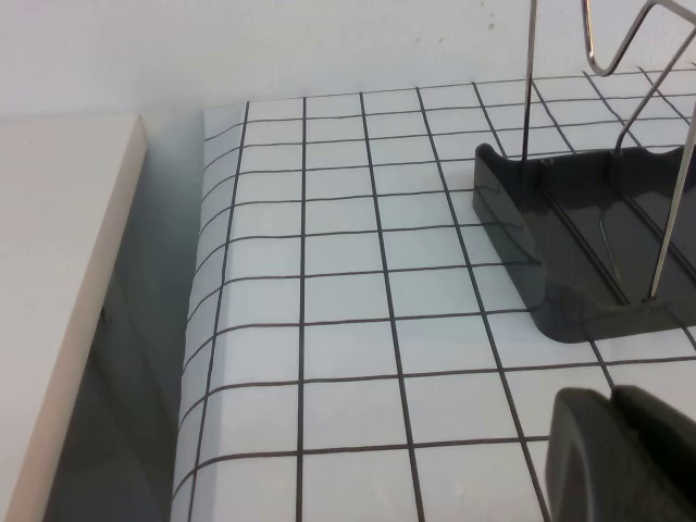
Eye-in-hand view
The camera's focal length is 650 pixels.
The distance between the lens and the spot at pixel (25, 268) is 40.8 centimetres.
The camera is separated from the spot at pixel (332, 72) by 56.5 centimetres.
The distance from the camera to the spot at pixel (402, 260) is 39.3 centimetres.
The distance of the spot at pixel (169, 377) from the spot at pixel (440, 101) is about 46.4 centimetres.
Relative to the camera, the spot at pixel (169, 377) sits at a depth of 79.1 centimetres.
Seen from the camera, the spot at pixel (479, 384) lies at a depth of 31.9 centimetres.
